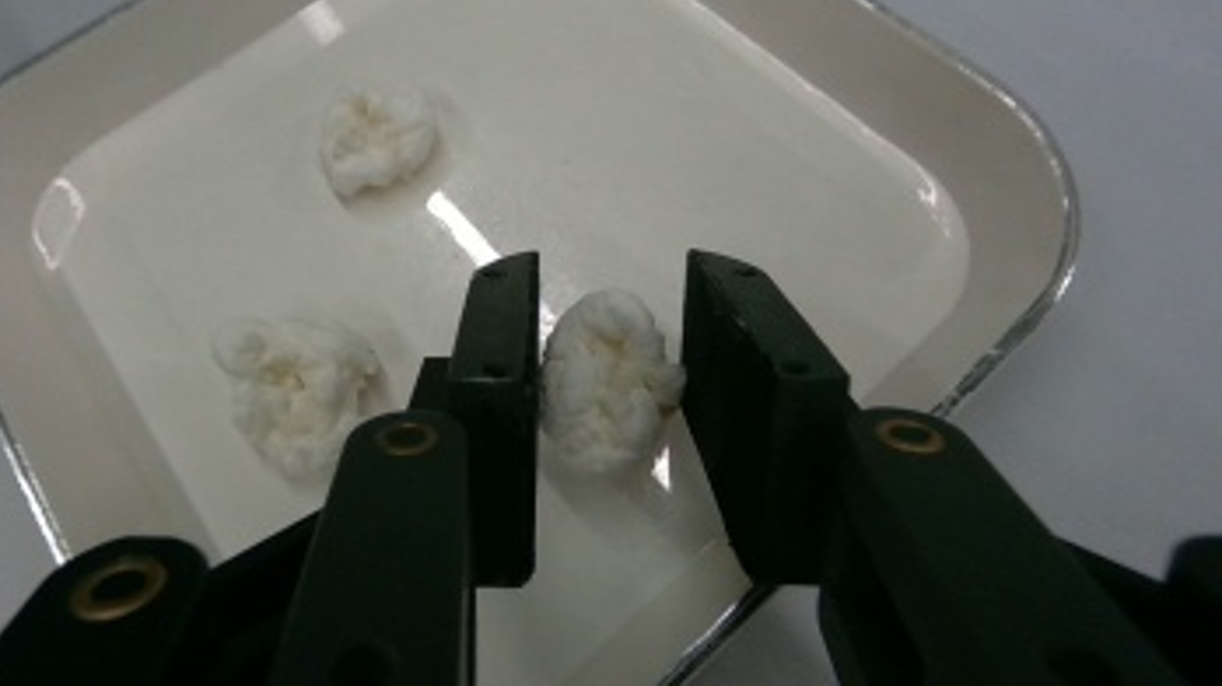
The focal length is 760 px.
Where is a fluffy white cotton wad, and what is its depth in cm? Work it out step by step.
Pixel: (614, 386)
Edges: (614, 292), (614, 470)
Size in pixels = 470 - 292 = 178 px
Actual size: about 2.0 cm
Distance = focal length * actual size / size in pixels = 760 * 2.0 / 178 = 8.5 cm
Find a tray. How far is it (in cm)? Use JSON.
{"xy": [691, 103], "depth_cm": 14.4}
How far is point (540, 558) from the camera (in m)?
0.109
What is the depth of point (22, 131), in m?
0.144
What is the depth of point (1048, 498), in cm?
11.0
